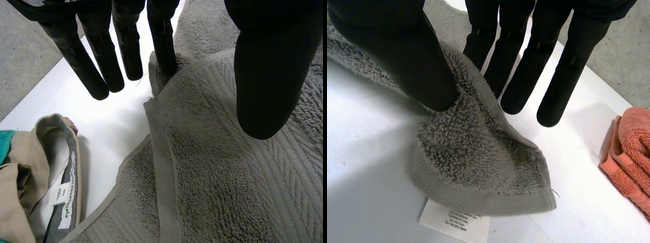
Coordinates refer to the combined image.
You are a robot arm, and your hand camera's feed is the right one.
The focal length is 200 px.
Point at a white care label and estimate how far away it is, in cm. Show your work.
Location: (454, 219)
Endpoints: (421, 212), (488, 232)
Apparent size = √((488 − 421)² + (232 − 212)²) = 70 px
Physical size ≈ 4.7 cm
Distance = focal length × physical size ÷ apparent size = 200 × 4.7 ÷ 70 = 13.4 cm
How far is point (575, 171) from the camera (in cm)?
22.0
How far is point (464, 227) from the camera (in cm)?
13.3
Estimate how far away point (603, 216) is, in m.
0.196
